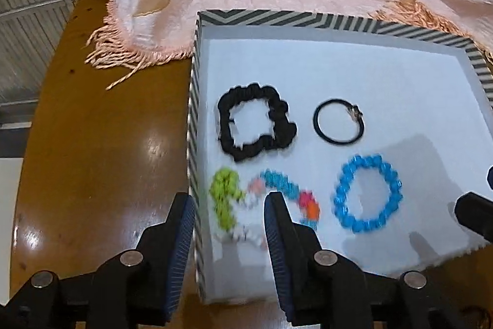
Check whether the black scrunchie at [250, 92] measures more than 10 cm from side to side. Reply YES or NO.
NO
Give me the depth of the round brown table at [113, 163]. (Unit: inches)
9 in
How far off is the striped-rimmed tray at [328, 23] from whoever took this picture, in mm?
264 mm
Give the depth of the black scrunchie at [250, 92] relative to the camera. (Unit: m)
0.24 m
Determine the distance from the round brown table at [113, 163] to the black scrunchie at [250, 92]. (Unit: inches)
5 in
